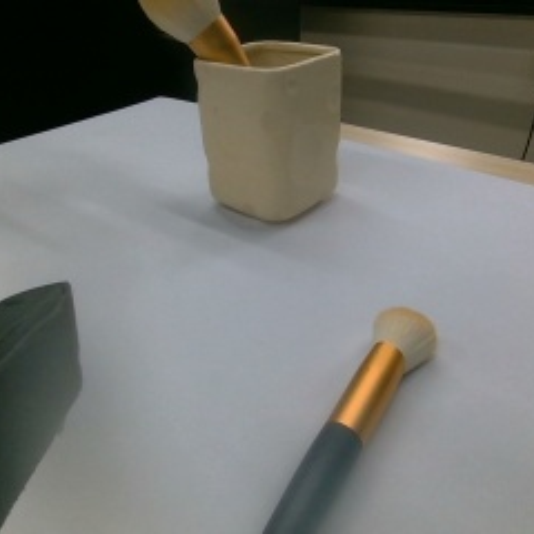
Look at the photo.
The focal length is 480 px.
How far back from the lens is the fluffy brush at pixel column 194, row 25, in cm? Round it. 30
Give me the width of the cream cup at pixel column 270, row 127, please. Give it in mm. 97
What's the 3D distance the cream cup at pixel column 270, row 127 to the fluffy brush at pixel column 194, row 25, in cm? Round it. 8
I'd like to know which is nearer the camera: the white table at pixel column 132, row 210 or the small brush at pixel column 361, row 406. small brush
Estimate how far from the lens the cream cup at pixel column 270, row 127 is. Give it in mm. 304
